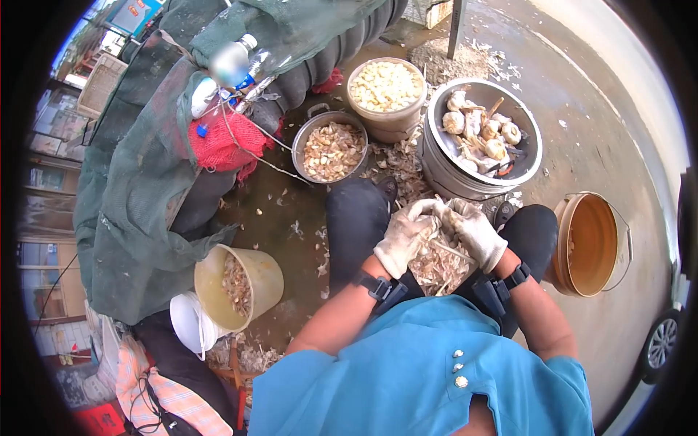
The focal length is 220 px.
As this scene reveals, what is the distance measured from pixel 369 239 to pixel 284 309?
712mm

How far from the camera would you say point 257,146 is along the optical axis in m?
0.419

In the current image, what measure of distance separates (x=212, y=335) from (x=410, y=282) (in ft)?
2.628

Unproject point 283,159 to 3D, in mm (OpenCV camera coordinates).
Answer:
(-336, -290, 962)

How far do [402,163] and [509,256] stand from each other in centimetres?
61.9

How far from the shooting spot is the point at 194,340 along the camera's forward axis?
0.701 m

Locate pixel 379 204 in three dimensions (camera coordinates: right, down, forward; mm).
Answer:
(43, -34, 415)

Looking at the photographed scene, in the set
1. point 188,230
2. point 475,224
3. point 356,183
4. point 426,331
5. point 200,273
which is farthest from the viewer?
point 200,273

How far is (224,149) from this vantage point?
1.304 ft

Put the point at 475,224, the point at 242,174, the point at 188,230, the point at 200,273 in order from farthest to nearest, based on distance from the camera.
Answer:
1. the point at 242,174
2. the point at 200,273
3. the point at 188,230
4. the point at 475,224

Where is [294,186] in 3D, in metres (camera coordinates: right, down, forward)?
(-0.269, -0.157, 0.928)

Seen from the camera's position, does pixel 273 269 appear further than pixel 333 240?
Yes

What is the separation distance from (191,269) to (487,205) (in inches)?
46.27

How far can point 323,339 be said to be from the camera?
30.6 cm

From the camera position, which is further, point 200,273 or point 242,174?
point 242,174

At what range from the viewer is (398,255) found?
1.091ft

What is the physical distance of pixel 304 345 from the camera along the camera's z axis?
30.9cm

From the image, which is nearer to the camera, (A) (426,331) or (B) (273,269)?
(A) (426,331)

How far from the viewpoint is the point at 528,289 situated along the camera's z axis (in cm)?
25.0

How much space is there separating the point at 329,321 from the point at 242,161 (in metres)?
0.404

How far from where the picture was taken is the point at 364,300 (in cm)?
33.0

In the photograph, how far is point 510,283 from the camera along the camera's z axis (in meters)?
0.269

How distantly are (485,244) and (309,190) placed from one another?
29.91 inches
